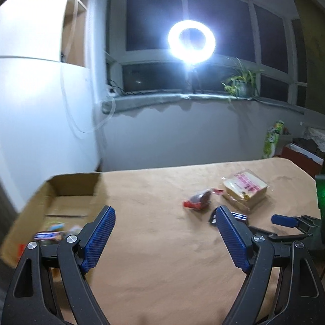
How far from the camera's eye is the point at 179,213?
29.7 cm

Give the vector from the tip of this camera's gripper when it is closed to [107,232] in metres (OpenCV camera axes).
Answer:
(-0.041, 0.010, -0.036)

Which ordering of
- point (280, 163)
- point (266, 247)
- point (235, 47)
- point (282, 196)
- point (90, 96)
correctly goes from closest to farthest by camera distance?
point (266, 247)
point (282, 196)
point (280, 163)
point (90, 96)
point (235, 47)

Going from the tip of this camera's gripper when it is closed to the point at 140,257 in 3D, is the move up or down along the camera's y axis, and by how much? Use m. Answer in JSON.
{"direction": "down", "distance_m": 0.113}

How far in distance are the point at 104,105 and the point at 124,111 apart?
0.111 metres

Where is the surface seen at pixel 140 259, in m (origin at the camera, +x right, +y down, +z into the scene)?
(-0.036, 0.153, 0.208)

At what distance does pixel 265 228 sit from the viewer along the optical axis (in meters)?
0.235

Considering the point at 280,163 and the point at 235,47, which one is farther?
the point at 235,47

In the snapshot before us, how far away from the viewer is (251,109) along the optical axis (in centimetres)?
81.6

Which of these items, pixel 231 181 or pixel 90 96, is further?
pixel 90 96

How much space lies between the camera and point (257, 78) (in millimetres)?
1376

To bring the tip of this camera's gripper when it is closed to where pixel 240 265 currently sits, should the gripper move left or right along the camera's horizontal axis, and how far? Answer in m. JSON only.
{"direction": "right", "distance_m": 0.040}

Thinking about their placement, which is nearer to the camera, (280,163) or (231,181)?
(231,181)

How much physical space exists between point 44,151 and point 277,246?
48.2 centimetres

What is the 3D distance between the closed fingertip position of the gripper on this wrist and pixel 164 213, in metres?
0.182

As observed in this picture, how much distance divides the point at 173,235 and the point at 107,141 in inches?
27.50

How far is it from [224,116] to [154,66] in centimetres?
95.5

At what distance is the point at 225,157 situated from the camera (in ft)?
3.067

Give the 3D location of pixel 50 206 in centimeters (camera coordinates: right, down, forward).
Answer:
(-28.1, 10.9, 30.0)

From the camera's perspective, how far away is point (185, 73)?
54.22 inches

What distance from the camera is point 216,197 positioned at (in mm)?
334

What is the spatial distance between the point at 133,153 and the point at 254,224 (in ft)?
2.388

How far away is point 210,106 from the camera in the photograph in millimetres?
791

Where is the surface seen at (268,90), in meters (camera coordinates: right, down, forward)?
(1.333, -0.920, 1.447)

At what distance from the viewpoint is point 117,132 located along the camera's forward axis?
803 mm

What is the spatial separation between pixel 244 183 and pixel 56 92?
1.942 feet

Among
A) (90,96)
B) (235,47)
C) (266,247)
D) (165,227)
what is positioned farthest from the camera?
(235,47)
